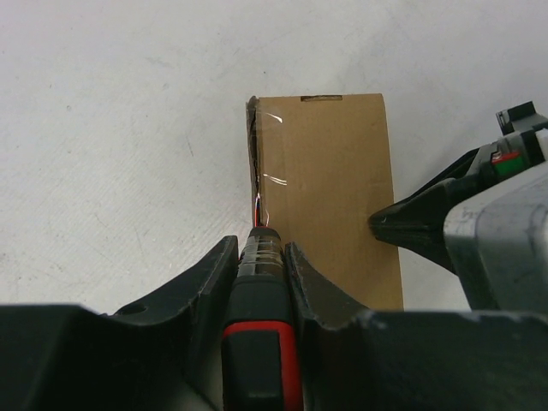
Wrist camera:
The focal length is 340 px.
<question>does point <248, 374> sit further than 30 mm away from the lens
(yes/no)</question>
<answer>Yes.</answer>
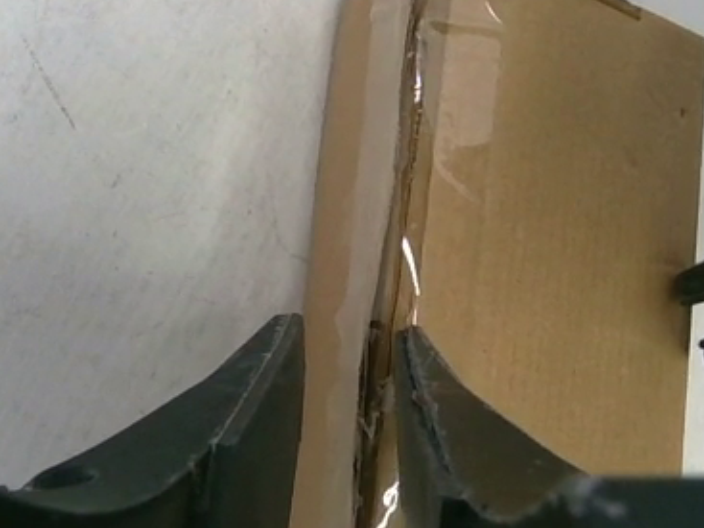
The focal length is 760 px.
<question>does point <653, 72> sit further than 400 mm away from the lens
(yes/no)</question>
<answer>No.</answer>
